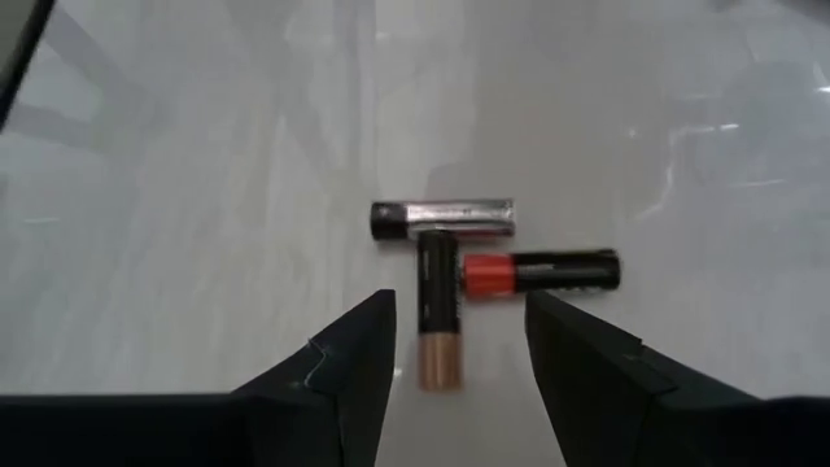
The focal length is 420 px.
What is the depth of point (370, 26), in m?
0.188
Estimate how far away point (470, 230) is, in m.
0.136
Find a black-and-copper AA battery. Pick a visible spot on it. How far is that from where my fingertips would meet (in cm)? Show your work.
Where the fingertips would meet: pixel (459, 307), depth ≈ 10.9 cm
Black-and-copper AA battery: pixel (438, 322), depth ≈ 12.3 cm
Ahead = object depth − fingertip depth = 12.3 − 10.9 = 1.4 cm
Right of the fingertips ≈ -0.4 cm
Down from the fingertips ≈ 0.7 cm
Total distance = √(ahead² + right² + down²) = √(1.4² + (-0.4)² + 0.7²) = 1.6 cm
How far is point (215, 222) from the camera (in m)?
0.157
